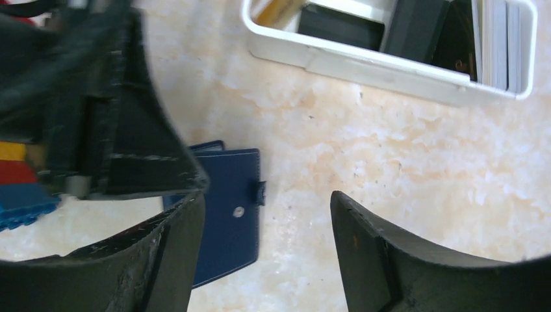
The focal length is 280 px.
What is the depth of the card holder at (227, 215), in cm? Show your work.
Physical size ≈ 10.5 cm
Edges: (227, 150), (230, 273)
Apparent size = √((230 - 227)² + (273 - 150)²) = 123 px
Depth = focal length · physical size / apparent size = 280 · 10.5 / 123 = 23.9 cm
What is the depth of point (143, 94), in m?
0.155
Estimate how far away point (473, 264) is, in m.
0.057
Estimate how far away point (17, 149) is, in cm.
21.1
